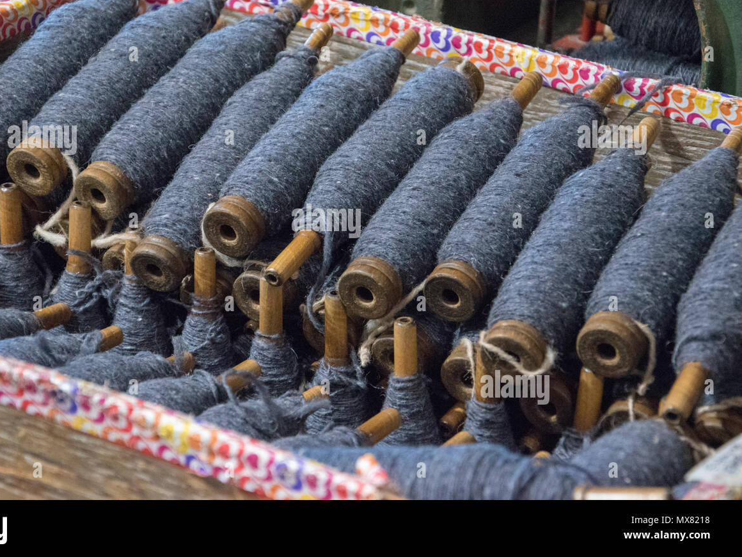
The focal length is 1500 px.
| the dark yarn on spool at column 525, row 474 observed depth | 51.9 centimetres. |
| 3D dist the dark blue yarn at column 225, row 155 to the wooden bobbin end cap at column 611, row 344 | 22.1 centimetres. |
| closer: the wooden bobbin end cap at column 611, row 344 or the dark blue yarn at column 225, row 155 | The wooden bobbin end cap. |
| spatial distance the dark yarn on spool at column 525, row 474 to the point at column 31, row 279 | 34.4 centimetres. |
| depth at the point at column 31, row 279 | 77.5 centimetres. |
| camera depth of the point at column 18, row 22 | 85.3 centimetres. |
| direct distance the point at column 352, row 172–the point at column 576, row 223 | 10.7 centimetres. |
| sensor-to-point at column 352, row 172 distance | 68.6 centimetres. |
